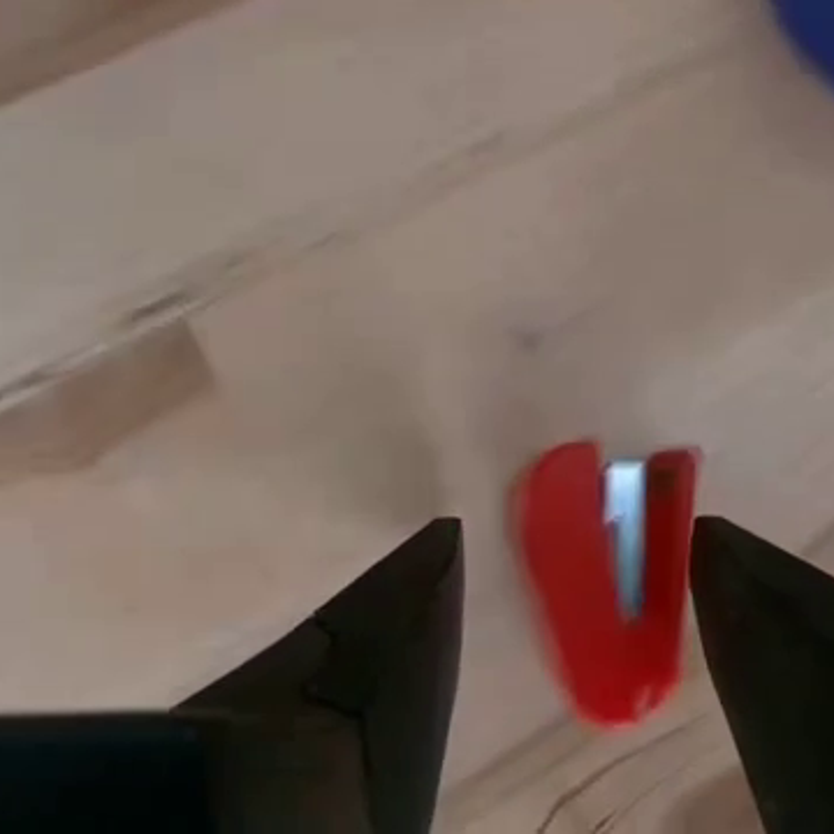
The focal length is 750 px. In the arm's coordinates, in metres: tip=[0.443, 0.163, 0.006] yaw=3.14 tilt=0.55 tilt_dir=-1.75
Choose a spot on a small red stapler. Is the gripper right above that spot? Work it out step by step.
Small red stapler: pixel (612, 582)
Spot straight below the gripper: (584, 544)
Error right in the image ≈ 0.004 m
Error up in the image ≈ -0.006 m
Image right, in the arm's axes = (cos(yaw), sin(yaw)) = (cos(3.14), sin(3.14)) = (-1.000, 0.002)
Image up, in the arm's axes = (-sin(yaw), cos(yaw)) = (-0.002, -1.000)
Move = error right × image right + error up × image up = 0.004 × (-1.000, 0.002) + (-0.006) × (-0.002, -1.000) = (-0.004, 0.006) m
Target = tip + move = (0.443, 0.163) + (-0.004, 0.006) = (0.439, 0.169) m
Length of the move = √((-0.004)² + 0.006²) = 0.007 m
Lined up (within 0.02 m)? 0.007 < 0.02, so yes
